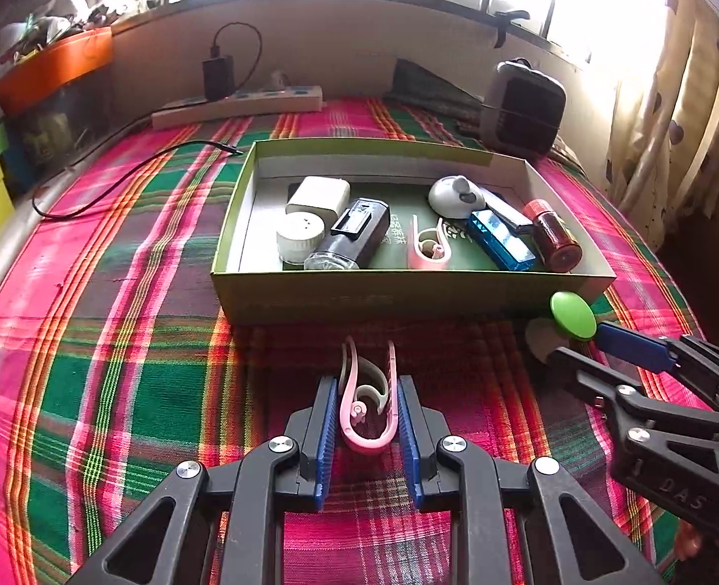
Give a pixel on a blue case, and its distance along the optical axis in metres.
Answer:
(500,239), 0.184 metres

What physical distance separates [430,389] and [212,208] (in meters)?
0.19

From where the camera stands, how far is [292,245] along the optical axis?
158 millimetres

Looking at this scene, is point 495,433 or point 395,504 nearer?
point 395,504

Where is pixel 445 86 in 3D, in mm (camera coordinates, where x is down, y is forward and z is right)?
(-340, 410, 139)

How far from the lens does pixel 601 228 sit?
27.2 centimetres

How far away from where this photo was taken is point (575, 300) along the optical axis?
139 mm

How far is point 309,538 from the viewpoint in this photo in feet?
0.28

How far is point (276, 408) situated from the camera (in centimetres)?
11.8

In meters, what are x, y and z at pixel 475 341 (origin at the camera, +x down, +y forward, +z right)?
(0.025, 0.151, 0.061)

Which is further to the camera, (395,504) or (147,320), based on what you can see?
(147,320)

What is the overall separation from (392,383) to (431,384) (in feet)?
0.09

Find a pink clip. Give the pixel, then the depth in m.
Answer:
[367, 407], 0.119 m

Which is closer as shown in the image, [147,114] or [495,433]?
[495,433]

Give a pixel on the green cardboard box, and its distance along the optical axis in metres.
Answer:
(403, 296), 0.139 metres

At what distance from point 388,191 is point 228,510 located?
224 mm

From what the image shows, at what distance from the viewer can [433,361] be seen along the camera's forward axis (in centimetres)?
14.2

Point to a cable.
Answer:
(120, 182)

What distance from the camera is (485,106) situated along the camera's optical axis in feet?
1.07

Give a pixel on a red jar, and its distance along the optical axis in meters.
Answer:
(554, 237), 0.180 meters

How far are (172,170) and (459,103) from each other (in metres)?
0.44

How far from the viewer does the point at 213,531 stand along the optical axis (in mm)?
55
